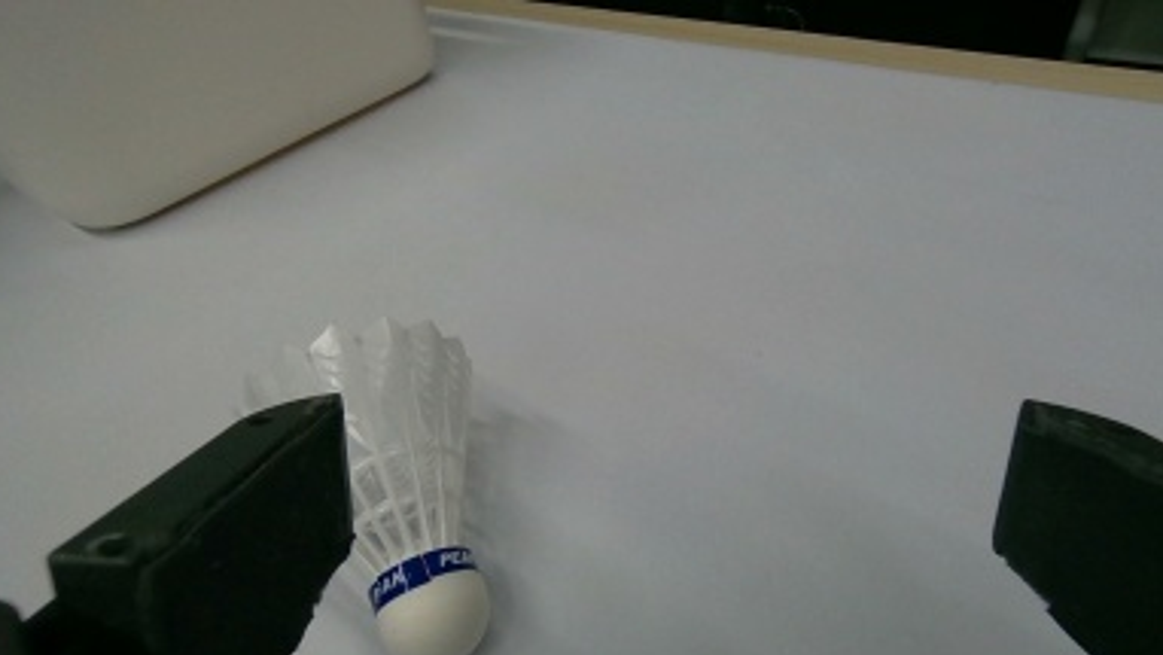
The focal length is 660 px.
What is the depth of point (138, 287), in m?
0.301
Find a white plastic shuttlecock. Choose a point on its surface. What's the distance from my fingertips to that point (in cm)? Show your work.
Where the fingertips would meet: at (657, 404), depth ≈ 11.2 cm
White plastic shuttlecock: at (397, 370), depth ≈ 16.6 cm
Forward = object depth - fingertip depth = 16.6 - 11.2 = 5.4 cm
Right of the fingertips ≈ -6.1 cm
Down from the fingertips ≈ -0.5 cm
Straight-line distance = √(forward² + right² + down²) = √(5.4² + (-6.1)² + (-0.5)²) = 8.2 cm
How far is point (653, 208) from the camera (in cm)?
29.0
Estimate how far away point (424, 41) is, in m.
0.424
